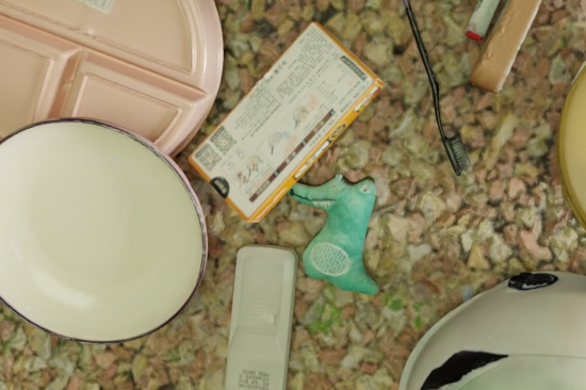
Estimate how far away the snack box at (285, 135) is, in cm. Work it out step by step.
Opposite edges: (351, 52), (221, 196)
True size ≈ 15.4 cm
Size in pixels = √((351 − 221)² + (196 − 52)²) = 194 px
Focal length ≈ 980 px
Distance from the camera = focal length × true size ÷ size in pixels = 980 × 15.4 ÷ 194 = 77.8 cm
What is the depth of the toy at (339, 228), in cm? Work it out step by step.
Opposite edges: (340, 174), (340, 288)
True size ≈ 9.1 cm
Size in pixels = 288 − 174 = 114 px
Distance from the camera = focal length × true size ÷ size in pixels = 980 × 9.1 ÷ 114 = 78.2 cm
